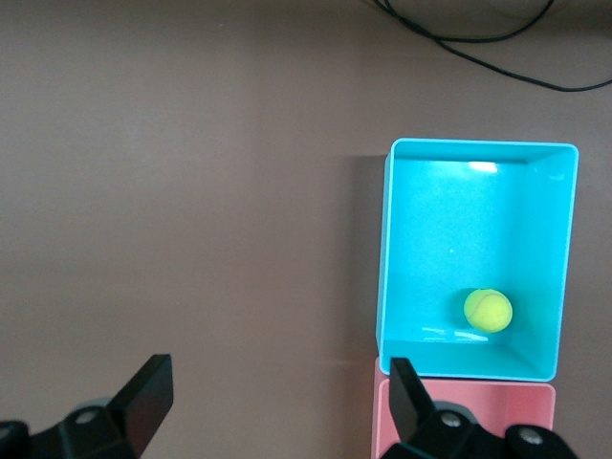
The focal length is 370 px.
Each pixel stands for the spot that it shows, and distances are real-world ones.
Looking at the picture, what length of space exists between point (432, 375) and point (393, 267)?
16.7 centimetres

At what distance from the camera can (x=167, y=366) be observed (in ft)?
0.484

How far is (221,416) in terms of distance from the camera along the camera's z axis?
24.14 inches

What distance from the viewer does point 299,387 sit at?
605 mm

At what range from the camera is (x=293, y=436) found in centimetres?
61.2

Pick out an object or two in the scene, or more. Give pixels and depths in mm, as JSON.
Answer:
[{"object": "blue bin", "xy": [477, 258], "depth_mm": 583}]

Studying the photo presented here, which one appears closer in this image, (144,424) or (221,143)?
(144,424)

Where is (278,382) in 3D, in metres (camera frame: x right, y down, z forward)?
(-0.049, 0.249, 0.606)

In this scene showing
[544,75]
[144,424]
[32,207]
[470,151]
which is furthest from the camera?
[32,207]

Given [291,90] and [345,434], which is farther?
[345,434]

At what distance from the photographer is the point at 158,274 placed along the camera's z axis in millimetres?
597

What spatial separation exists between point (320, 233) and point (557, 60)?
1.448 feet

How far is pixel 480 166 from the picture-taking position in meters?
0.570

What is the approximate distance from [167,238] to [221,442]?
353 millimetres

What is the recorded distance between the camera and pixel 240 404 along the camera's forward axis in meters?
0.611

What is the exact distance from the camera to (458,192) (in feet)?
1.887

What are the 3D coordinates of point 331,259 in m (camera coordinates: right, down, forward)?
(0.036, 0.045, 0.587)

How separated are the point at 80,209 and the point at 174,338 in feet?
0.846
